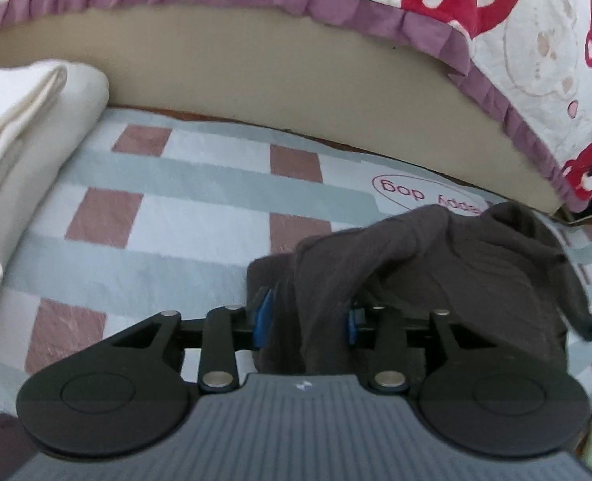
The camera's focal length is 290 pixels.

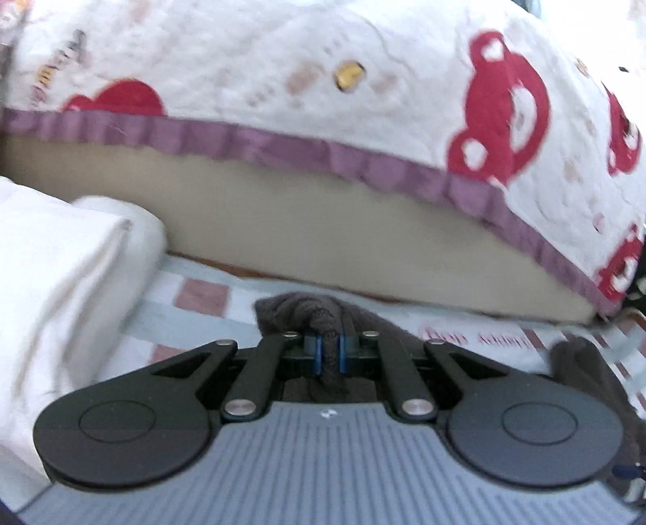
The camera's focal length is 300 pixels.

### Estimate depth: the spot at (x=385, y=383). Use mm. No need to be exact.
75 mm

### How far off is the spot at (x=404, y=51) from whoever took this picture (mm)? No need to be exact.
338 mm

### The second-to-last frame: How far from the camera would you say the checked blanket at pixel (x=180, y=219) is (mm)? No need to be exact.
274 mm

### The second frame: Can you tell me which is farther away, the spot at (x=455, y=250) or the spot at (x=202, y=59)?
the spot at (x=455, y=250)

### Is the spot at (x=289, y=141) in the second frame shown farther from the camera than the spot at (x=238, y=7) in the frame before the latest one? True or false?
true

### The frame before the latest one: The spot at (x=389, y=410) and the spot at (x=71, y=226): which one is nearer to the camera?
the spot at (x=389, y=410)

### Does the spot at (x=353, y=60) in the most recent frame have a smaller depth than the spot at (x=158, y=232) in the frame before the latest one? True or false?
false

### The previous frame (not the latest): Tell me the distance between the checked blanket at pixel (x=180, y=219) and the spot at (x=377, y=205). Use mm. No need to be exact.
241 mm

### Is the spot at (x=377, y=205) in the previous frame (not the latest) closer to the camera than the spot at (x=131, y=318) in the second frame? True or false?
false

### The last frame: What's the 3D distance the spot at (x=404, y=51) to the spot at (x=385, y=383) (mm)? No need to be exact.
420 mm

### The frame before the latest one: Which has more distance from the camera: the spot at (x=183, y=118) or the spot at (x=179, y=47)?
the spot at (x=183, y=118)

